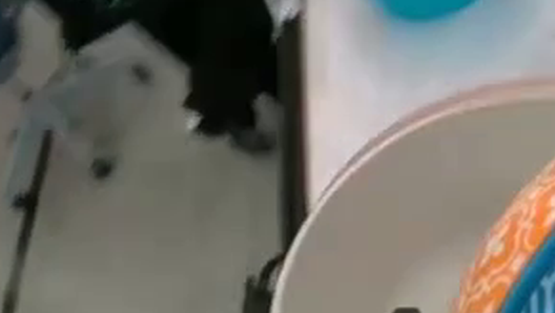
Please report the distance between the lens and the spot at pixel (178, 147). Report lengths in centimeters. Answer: Somewhere near 213.5 cm.
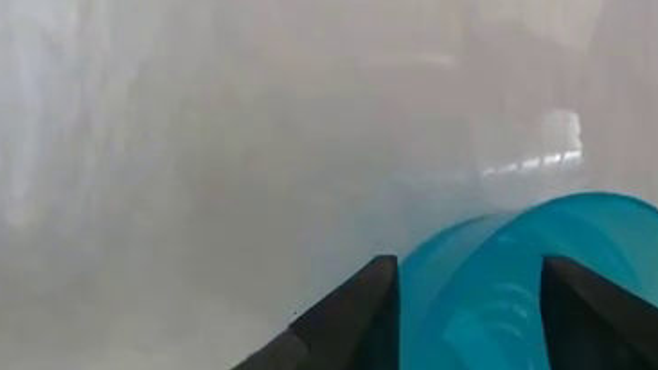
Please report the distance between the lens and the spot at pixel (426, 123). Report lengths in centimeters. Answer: Somewhere near 16.4 cm.
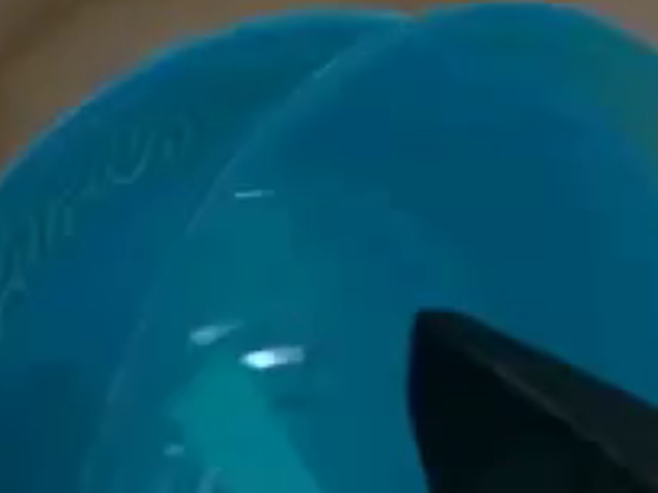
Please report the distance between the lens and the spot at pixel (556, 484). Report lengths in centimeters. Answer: Somewhere near 8.6 cm.
